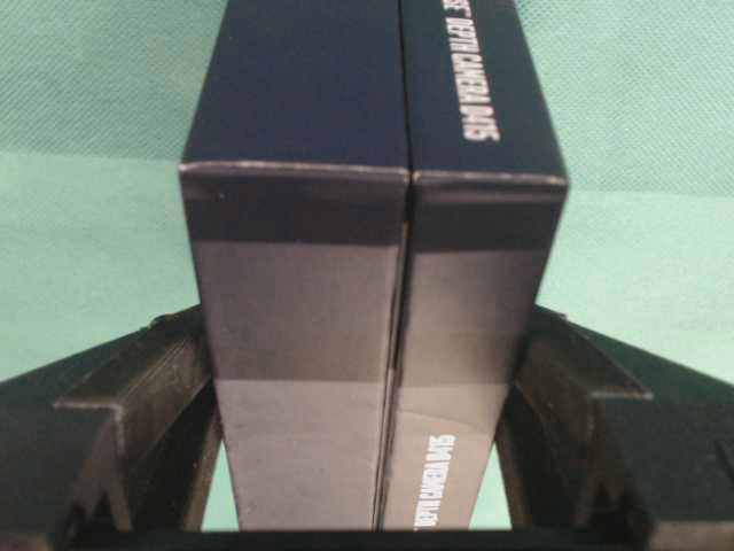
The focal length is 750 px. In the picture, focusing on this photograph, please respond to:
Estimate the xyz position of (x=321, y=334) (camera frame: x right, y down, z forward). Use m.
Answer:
(-0.006, 0.008, 0.116)

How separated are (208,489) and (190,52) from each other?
0.424ft

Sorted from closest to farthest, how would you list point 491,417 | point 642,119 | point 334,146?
point 334,146 → point 491,417 → point 642,119

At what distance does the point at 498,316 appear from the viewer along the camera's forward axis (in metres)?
0.114

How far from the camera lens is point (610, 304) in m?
0.248

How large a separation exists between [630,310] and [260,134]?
0.187 metres

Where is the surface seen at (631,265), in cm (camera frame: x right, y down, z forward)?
(8.7, -0.6, 24.0)

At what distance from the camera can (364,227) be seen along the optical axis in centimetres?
10.1

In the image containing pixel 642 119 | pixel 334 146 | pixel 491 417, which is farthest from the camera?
pixel 642 119

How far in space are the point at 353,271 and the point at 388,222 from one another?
1.0 cm

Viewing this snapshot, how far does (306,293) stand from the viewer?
10.9cm

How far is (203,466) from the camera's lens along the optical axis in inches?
4.94

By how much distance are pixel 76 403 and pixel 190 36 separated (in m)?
0.143

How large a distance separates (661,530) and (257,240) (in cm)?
6.0

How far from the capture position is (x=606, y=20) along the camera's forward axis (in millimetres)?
201

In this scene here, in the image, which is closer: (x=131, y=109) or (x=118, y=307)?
(x=131, y=109)

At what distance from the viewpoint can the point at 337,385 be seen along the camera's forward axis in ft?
0.409

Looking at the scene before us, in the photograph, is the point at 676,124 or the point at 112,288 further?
the point at 112,288

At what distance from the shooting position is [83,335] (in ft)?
0.856

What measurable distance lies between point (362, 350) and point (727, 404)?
0.172 feet

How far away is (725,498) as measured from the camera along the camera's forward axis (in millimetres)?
78

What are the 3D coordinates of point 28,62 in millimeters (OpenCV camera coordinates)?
(-95, -63, 211)

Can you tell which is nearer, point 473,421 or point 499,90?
point 499,90
